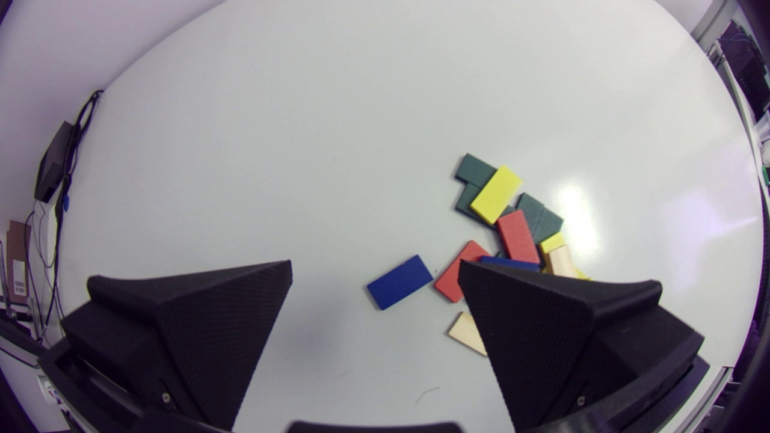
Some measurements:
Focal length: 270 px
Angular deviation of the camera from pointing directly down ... 11°
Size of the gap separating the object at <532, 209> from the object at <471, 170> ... 0.027 m
